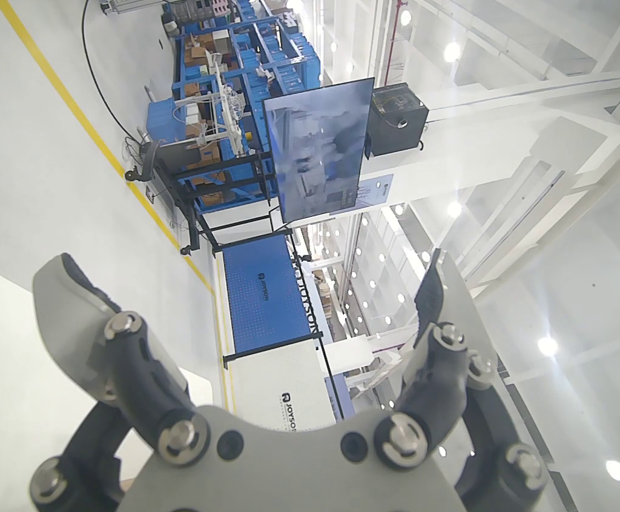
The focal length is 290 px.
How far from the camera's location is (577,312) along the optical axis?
4.254 meters

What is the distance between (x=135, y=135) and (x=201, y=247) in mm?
1612

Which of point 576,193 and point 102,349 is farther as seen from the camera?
point 576,193

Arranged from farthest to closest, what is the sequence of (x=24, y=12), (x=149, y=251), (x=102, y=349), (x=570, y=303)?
1. (x=570, y=303)
2. (x=149, y=251)
3. (x=24, y=12)
4. (x=102, y=349)

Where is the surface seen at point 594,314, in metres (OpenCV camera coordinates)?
(3.977, 0.817, 4.046)

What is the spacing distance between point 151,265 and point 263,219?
5.749 ft

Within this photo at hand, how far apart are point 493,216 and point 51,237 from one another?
18.722ft

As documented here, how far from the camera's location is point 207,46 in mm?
4041

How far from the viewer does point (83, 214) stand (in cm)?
134.1

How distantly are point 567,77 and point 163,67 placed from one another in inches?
205.38

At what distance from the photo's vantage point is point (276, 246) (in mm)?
4002

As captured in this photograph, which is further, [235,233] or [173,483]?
[235,233]

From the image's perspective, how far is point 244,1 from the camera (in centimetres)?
467.4

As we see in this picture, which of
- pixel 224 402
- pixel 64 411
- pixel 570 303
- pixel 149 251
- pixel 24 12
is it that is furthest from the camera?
pixel 570 303

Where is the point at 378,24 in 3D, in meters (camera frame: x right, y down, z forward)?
(1.130, -3.794, 4.515)

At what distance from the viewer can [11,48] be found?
0.982 m

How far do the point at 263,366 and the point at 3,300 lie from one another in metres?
3.186

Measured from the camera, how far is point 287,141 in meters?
2.303

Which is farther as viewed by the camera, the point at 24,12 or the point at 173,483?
the point at 24,12

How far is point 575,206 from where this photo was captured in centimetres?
429.9

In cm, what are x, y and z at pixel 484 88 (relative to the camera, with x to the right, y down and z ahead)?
(247.7, -236.6, 399.2)

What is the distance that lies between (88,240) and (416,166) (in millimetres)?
3501

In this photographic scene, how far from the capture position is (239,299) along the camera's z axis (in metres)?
3.663
